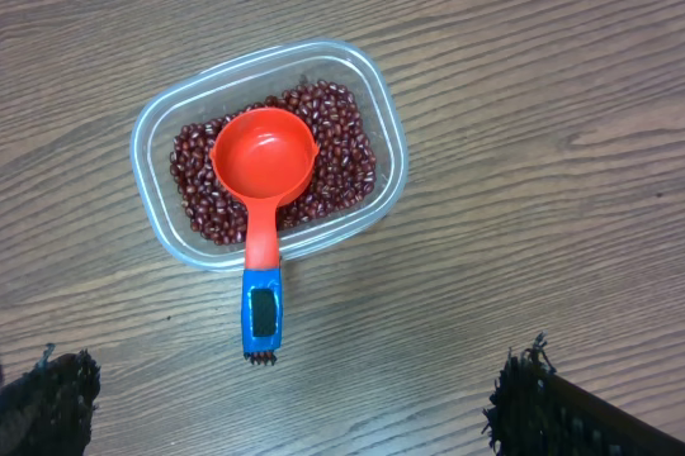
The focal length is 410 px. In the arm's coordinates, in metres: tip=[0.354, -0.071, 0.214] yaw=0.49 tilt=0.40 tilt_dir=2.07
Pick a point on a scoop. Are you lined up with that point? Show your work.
Scoop: at (267, 150)
Where the gripper would land: (303, 264)
Error right in the picture ≈ -0.024 m
Error up in the picture ≈ 0.081 m
Picture right, in the arm's axes = (cos(yaw), sin(yaw)) = (cos(0.49), sin(0.49)) = (0.882, 0.471)
Picture up, in the arm's axes = (-sin(yaw), cos(yaw)) = (-0.471, 0.882)
Move = error right × picture right + error up × picture up = -0.024 × (0.882, 0.471) + 0.081 × (-0.471, 0.882) = (-0.059, 0.060) m
New position = tip + move = (0.354, -0.071) + (-0.059, 0.060) = (0.295, -0.011) m
Length of the move = √((-0.059)² + 0.060²) = 0.084 m
Lined up (within 0.02 m)? 0.084 ≥ 0.02, so no
